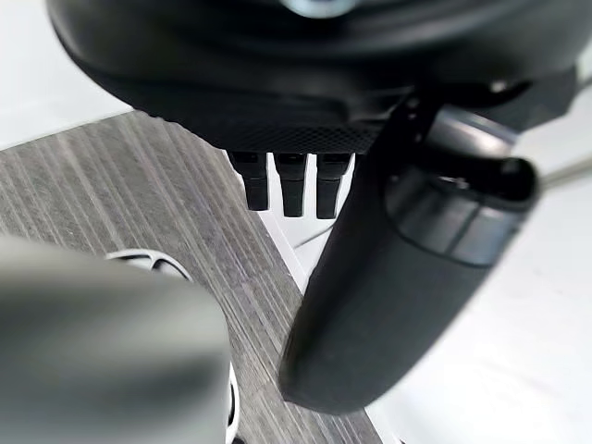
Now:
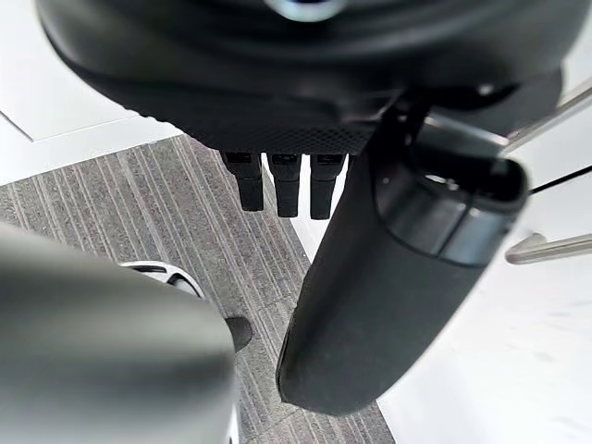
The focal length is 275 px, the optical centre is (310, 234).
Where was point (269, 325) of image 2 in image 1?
[236, 305]
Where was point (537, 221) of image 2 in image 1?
hidden
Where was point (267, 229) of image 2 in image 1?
[228, 211]
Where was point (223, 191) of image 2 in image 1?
[177, 173]
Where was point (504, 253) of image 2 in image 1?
hidden
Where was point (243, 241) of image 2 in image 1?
[203, 224]
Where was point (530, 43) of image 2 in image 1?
on the gripper
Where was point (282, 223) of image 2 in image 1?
[243, 204]
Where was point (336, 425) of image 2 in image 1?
hidden
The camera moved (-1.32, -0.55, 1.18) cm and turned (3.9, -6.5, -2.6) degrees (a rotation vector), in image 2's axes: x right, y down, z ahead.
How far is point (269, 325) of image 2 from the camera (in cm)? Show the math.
Match in image 1: (236, 305)
Lens distortion: small
Corrected for the turn = (236, 305) rotated by (-3.9, 6.5, 2.6) degrees = (264, 321)
Shift in x = 264 - 269 = -5 px, too small to triangulate
Depth by eye: about 57.7 cm
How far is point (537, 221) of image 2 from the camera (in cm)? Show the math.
Match in image 1: hidden, so can't triangulate
Depth by eye: about 16.4 cm
